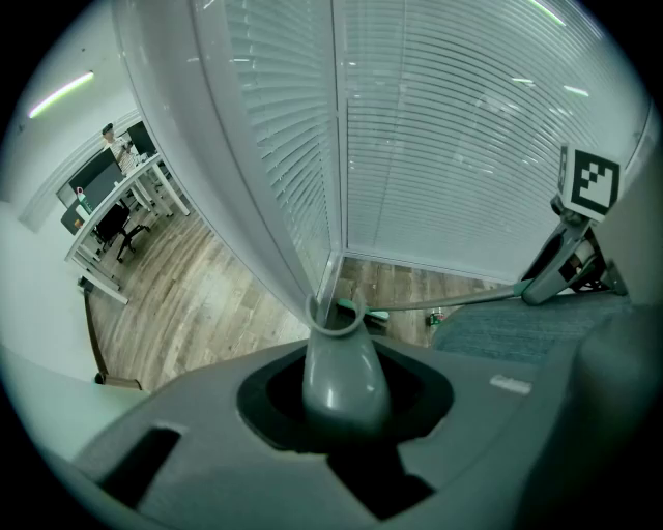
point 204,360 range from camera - 60.4 cm.
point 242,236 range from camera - 15.4 cm.
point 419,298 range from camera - 74.9 cm.
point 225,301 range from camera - 79.7 cm.
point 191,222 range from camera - 131.6 cm.
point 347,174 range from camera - 53.2 cm.
